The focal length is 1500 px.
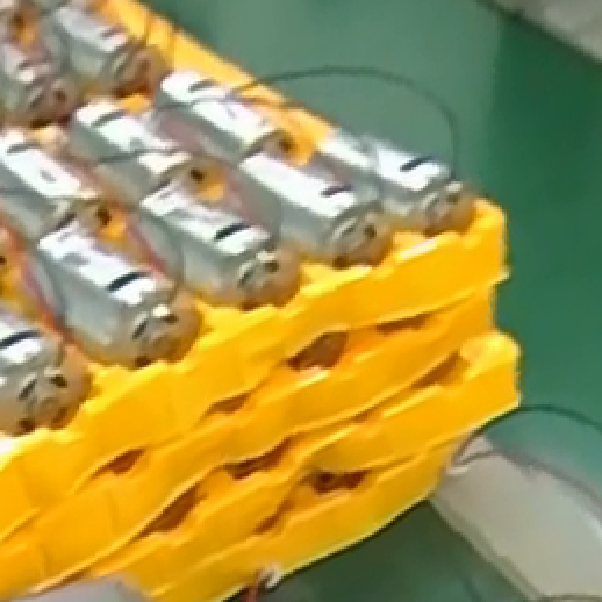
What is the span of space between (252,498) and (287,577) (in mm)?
56

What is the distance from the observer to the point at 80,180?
54.0cm

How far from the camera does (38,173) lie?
0.544 m

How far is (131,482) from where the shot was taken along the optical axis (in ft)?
1.562

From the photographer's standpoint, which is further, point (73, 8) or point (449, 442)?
point (73, 8)

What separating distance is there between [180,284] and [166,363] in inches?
1.00

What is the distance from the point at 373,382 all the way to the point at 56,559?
13.6 centimetres

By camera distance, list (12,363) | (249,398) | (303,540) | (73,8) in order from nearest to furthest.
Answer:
(12,363) → (249,398) → (303,540) → (73,8)

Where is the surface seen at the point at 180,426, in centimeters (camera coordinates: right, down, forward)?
(-3.8, 3.9, 47.3)

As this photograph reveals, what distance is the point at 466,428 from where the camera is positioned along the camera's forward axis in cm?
59.6

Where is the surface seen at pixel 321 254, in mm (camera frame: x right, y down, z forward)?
(7, -16, 515)

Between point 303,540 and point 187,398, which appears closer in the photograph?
point 187,398

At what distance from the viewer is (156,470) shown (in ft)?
1.579

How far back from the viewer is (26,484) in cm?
44.2

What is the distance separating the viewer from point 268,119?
583mm

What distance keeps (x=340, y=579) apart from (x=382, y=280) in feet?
0.433

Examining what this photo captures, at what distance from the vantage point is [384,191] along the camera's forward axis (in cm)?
53.1

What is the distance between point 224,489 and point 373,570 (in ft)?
0.332

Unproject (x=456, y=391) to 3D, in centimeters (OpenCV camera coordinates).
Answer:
(6.0, 3.5, 58.2)

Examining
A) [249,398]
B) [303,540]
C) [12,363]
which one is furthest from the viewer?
[303,540]

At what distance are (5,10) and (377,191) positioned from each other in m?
0.232

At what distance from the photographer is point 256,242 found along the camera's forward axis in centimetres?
49.3

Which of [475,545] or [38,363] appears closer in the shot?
[38,363]
